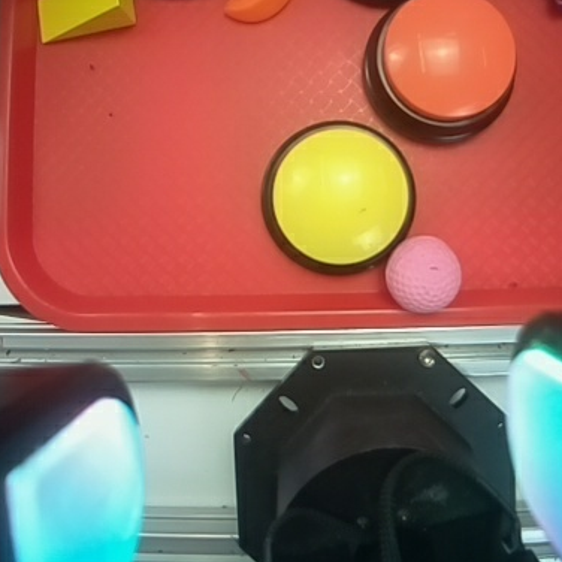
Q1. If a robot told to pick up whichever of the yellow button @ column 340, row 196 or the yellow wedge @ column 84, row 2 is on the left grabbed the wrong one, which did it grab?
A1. The yellow button

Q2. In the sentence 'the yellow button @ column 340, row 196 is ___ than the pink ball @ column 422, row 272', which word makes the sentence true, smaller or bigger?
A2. Bigger

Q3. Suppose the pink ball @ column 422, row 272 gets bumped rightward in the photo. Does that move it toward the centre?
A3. No

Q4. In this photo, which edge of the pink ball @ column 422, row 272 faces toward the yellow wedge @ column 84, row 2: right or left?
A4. Left

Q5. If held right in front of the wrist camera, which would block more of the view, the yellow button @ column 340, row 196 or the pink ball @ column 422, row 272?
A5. The yellow button

